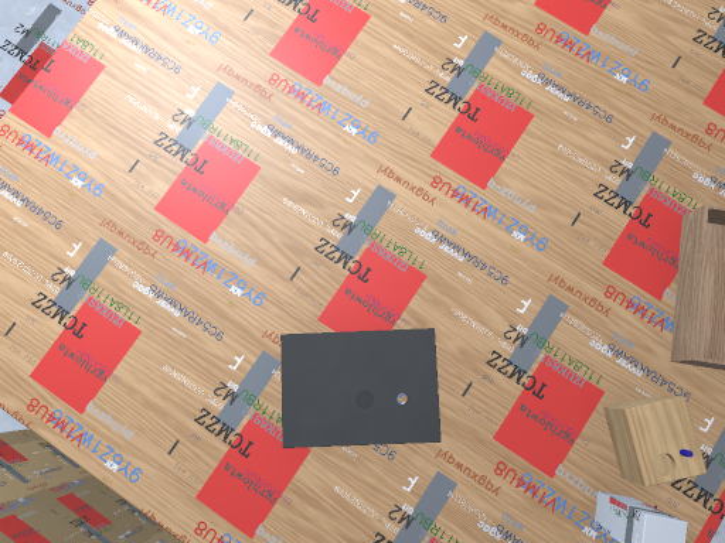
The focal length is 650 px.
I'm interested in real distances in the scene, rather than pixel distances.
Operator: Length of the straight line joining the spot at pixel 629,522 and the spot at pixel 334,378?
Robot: 0.34 m
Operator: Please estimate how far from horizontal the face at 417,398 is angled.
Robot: 0°
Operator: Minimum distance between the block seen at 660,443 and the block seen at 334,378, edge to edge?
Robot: 0.19 m
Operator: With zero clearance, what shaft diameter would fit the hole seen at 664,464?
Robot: 0.02 m
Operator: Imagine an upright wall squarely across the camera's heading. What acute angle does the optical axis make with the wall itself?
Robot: 10°
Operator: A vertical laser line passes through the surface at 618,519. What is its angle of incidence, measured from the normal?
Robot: 90°
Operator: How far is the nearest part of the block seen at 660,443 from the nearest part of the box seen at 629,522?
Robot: 0.02 m
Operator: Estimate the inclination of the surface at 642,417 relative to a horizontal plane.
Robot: 0°
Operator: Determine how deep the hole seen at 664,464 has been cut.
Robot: 0.01 m
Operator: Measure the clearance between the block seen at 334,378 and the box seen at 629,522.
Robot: 0.19 m
